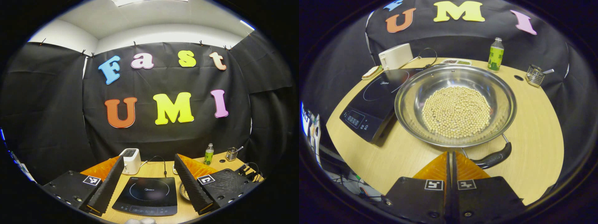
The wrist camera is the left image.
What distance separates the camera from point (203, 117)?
0.76 metres

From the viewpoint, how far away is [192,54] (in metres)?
0.76

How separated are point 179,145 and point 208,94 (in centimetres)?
56.7

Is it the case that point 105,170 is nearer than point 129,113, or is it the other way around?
point 105,170

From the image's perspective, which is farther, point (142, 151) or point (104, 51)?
point (104, 51)

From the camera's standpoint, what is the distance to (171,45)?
0.78 m

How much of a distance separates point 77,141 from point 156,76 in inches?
38.30

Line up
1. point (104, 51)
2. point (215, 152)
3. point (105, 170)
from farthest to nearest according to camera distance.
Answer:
point (104, 51) > point (215, 152) > point (105, 170)

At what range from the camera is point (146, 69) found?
2.687 feet

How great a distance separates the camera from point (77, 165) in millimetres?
598

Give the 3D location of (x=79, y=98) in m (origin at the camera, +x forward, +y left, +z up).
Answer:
(0.790, 0.686, 0.157)

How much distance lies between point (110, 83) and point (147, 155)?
82.2 centimetres

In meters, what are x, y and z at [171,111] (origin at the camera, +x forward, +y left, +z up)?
(0.796, -0.176, 0.010)

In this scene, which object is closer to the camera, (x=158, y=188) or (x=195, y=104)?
(x=158, y=188)

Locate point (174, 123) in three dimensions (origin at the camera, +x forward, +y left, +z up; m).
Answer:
(0.789, -0.202, -0.108)

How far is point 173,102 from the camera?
797 millimetres

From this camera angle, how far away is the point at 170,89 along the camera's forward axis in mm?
798

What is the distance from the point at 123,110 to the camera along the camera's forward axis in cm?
84.1

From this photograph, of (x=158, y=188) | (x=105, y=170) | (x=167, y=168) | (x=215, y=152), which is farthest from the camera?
(x=215, y=152)

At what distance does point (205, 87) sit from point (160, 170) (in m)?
0.84

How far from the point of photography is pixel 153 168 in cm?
62.9

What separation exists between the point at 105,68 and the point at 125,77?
28.3 centimetres

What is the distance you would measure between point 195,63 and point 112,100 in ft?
2.84
